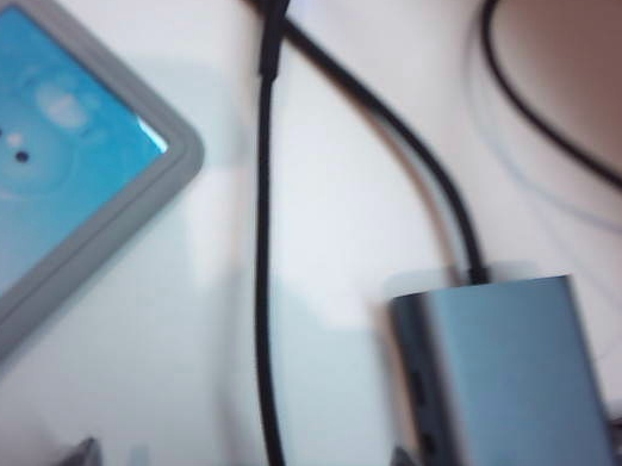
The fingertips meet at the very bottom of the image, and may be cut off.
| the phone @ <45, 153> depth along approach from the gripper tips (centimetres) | 5.5 |
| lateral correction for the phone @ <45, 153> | left |
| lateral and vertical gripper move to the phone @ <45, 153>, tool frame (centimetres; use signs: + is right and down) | (-5.0, -3.2) |
